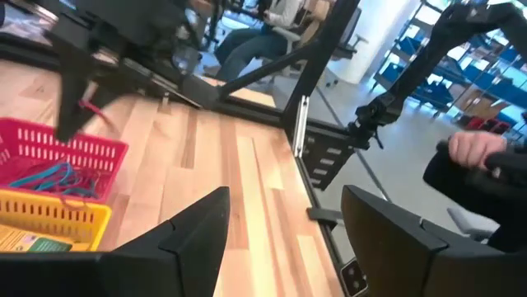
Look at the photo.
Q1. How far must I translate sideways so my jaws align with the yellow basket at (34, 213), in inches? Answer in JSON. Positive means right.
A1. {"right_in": -10.1}

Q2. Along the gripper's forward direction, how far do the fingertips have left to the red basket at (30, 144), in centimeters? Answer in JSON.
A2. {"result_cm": 23.9}

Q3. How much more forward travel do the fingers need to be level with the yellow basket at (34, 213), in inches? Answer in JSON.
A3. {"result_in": 5.6}

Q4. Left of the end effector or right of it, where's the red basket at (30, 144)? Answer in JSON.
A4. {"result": "left"}

